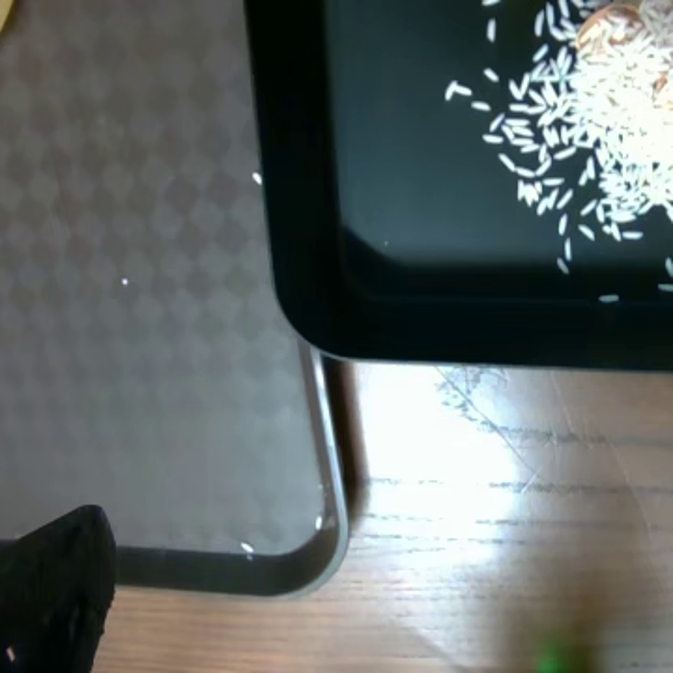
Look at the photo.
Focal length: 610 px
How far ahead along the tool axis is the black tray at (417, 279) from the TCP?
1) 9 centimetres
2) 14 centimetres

2)

